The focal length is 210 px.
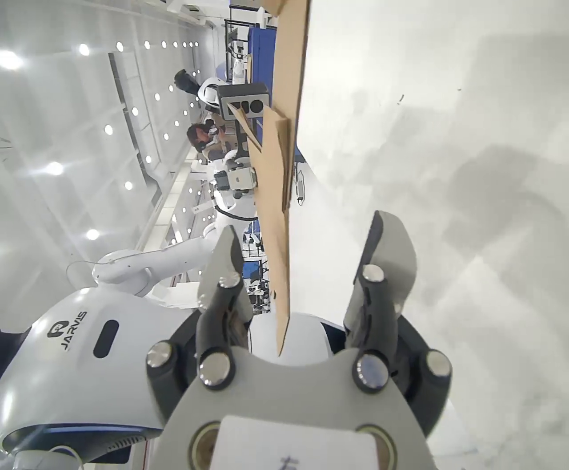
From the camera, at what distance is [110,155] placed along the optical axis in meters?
3.983

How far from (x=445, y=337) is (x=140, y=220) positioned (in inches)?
228.83

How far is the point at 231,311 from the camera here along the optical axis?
0.082 m

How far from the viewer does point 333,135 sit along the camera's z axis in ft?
1.366

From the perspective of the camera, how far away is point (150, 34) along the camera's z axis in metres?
4.744

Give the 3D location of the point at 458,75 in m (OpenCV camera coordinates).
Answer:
(0.145, -0.132, 0.177)

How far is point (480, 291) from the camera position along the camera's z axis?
168 millimetres

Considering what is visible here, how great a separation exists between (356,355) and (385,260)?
0.036 metres

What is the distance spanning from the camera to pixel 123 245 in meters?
4.257

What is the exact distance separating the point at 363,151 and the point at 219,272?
0.295 metres

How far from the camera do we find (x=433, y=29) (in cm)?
19.6

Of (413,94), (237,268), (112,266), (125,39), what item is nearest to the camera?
(237,268)

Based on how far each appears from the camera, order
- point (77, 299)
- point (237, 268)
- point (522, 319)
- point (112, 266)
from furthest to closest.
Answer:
point (112, 266)
point (77, 299)
point (522, 319)
point (237, 268)

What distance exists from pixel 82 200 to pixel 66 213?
393 millimetres

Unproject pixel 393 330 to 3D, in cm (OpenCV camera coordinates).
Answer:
(3.3, 3.3, 6.8)

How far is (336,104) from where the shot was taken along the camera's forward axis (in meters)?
0.401

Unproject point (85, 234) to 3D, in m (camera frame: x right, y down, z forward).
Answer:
(-3.624, 0.127, 3.480)

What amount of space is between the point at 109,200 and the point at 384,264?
5330 millimetres

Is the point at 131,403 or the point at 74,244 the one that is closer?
the point at 131,403

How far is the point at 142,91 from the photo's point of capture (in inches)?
186.95

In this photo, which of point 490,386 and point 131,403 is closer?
point 490,386

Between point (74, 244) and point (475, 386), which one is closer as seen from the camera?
point (475, 386)

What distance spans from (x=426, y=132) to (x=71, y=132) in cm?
507.2
